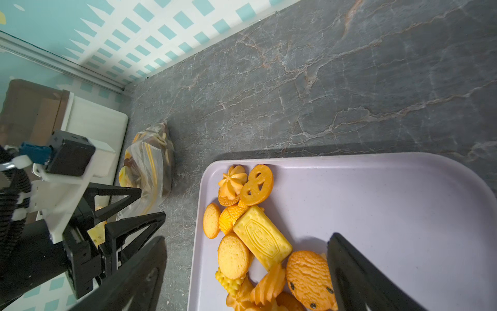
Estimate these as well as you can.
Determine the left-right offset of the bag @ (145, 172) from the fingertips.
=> 0.153 m to the left
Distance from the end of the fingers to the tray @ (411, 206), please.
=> 0.133 m
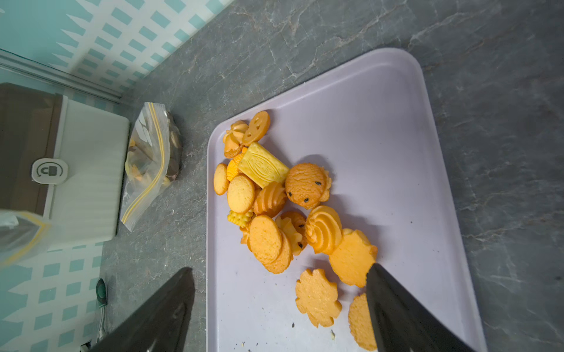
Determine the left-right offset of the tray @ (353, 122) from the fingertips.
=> 0.072 m to the right
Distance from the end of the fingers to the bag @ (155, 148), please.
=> 0.287 m
